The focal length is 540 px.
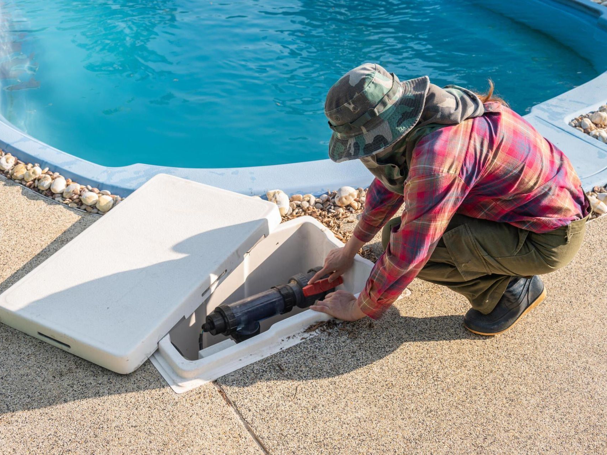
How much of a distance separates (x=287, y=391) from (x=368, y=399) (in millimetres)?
283

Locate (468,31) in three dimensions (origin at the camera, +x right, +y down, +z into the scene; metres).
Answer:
(1.97, -2.34, 6.54)

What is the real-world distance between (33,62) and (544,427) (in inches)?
224

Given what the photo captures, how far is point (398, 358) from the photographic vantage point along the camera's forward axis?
2.03 m

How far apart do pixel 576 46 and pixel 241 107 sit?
12.2 feet

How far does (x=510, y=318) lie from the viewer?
83.6 inches

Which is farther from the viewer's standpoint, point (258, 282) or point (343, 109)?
point (258, 282)

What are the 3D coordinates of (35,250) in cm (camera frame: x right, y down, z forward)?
(-127, 11, 255)

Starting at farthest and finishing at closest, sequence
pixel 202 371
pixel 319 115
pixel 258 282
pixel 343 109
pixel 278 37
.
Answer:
1. pixel 278 37
2. pixel 319 115
3. pixel 258 282
4. pixel 202 371
5. pixel 343 109

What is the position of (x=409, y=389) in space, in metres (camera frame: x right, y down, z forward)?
(0.37, 0.57, 1.93)

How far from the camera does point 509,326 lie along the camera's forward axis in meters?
2.14

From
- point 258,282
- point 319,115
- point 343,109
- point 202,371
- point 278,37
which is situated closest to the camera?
point 343,109

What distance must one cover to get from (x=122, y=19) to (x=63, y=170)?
13.6ft

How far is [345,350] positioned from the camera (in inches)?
80.3

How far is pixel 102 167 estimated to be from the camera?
314 centimetres

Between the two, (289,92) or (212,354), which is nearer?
(212,354)

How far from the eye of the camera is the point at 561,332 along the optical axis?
2195 millimetres

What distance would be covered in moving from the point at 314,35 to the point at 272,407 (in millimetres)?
5244

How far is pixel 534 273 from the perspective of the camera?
1.99 metres

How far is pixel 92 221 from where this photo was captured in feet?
9.13

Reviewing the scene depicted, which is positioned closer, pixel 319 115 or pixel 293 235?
pixel 293 235

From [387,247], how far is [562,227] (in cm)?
61

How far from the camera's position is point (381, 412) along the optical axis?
1.85 metres
